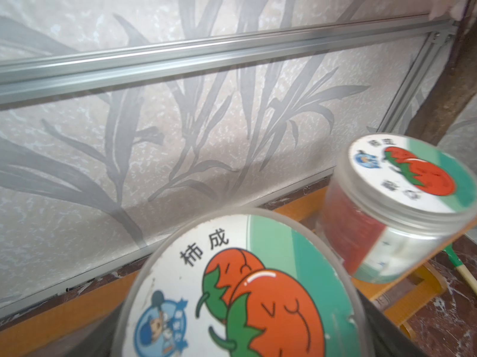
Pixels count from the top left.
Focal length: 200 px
Relative to the gripper's current aim, how far over and up or down is the can located at <243, 286>?

Left 1 mm, up 22 mm

How far is the can located at <243, 286> from where the picture was taken?

About 72 mm

